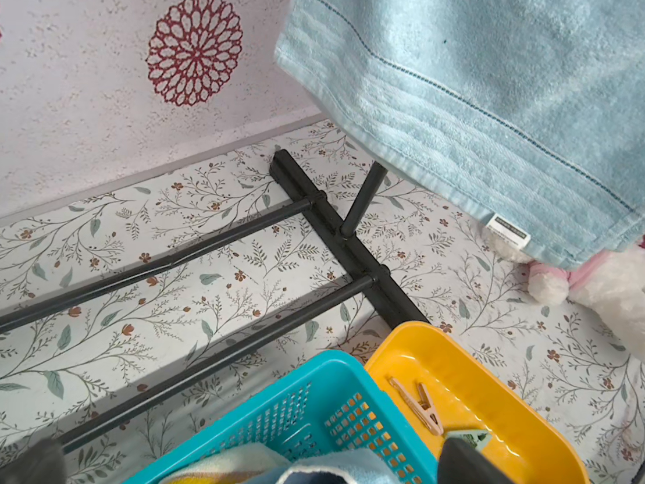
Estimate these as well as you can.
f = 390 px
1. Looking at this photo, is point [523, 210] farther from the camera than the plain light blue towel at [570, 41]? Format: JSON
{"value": true}
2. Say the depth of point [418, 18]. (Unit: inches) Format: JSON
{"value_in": 12.7}
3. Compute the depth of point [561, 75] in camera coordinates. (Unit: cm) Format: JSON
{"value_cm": 30.6}
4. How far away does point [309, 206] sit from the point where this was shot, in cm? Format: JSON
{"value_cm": 63.8}
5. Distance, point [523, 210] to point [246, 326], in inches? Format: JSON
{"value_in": 13.4}
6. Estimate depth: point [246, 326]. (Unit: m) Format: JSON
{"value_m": 0.521}
